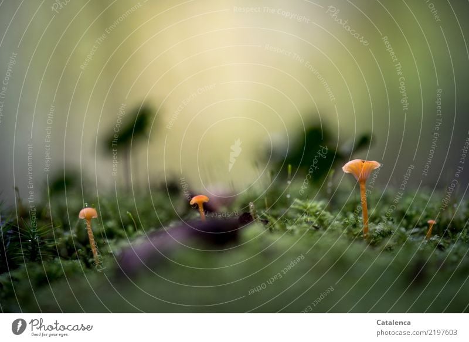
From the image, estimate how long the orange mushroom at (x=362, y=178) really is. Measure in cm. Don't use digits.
Two centimetres.
